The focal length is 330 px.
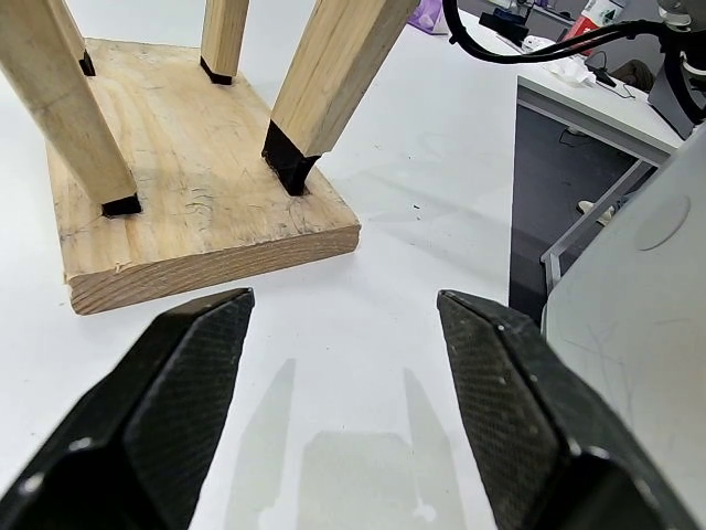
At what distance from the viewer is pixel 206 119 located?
0.223 metres

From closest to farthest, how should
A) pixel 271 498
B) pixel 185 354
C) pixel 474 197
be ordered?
1. pixel 185 354
2. pixel 271 498
3. pixel 474 197

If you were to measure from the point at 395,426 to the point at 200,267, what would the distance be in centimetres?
11.3

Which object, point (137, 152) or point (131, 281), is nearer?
point (131, 281)

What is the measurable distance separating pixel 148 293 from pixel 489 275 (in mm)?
204

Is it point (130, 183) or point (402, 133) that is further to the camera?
point (402, 133)

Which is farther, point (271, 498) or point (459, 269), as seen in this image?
point (459, 269)

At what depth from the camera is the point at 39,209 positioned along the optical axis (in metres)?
0.163

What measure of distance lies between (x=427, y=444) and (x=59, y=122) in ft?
0.610

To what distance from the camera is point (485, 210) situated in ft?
0.947

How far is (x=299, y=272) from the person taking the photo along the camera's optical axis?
0.189m

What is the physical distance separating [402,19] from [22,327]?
0.642 ft

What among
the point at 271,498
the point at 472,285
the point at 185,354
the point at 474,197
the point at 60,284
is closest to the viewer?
the point at 185,354

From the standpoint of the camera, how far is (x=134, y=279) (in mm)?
140

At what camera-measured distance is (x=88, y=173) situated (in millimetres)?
131

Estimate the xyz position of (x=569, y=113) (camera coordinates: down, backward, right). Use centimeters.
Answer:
(-35.9, -71.0, 46.0)

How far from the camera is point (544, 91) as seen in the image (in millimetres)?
704

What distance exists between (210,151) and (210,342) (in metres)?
0.164

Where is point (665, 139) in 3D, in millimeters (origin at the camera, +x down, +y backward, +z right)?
(-302, -701, 662)

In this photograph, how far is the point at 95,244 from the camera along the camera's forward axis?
0.136 metres

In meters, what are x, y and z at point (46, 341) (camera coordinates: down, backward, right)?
(0.023, -0.128, -0.118)

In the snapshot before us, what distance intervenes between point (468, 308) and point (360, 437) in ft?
0.284

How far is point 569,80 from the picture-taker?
0.789 m
